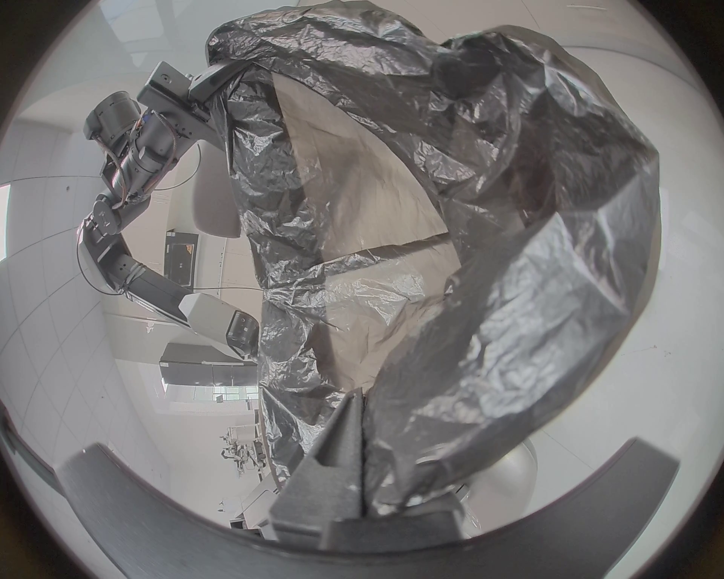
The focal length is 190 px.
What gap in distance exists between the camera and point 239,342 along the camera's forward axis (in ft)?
1.08
